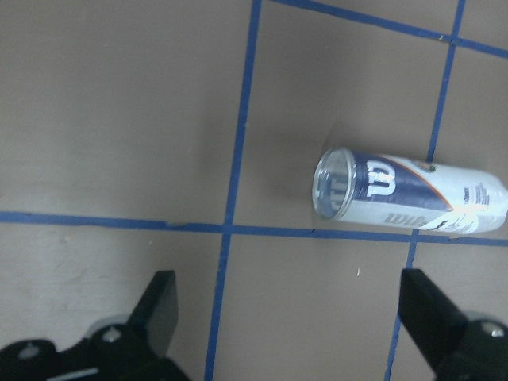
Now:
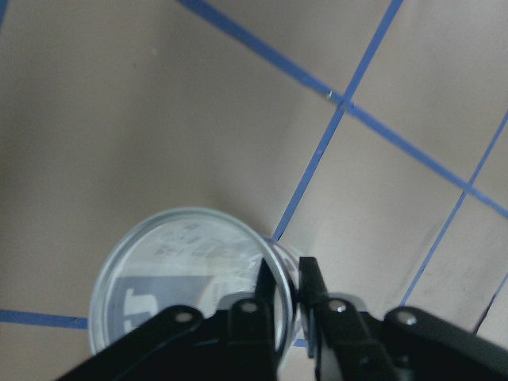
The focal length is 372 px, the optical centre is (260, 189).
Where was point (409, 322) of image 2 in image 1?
on the gripper
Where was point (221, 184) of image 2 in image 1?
[383, 120]
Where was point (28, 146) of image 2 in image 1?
[274, 121]
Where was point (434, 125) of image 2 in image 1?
out of view
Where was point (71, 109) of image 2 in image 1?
[291, 94]
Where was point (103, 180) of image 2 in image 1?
[315, 133]
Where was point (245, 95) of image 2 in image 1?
[383, 56]
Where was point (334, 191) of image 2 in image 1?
[467, 108]
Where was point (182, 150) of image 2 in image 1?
[354, 103]
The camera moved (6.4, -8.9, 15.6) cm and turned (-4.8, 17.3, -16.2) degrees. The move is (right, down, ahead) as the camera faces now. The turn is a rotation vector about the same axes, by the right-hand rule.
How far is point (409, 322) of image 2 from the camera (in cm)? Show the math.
Match in image 1: it moves with the camera, so can't triangulate
Depth by eye: about 10.3 cm
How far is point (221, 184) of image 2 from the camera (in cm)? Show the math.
Match in image 1: (383, 120)
Lens distortion: small
Without the rotation = (383, 120) rotated by (4.8, -17.3, 16.2) degrees = (287, 113)
Shift in y = 113 - 184 = -71 px
Pixels from centre = 113 - 189 = -76 px
Depth = (focal length * move down - pixels from centre * move ahead) / shift = (372 * (-8.9) - (-76) * 15.6) / (-71) = (-3310.8 - (-1185.6)) / (-71) = -2125.2 / (-71) = 29.9 cm
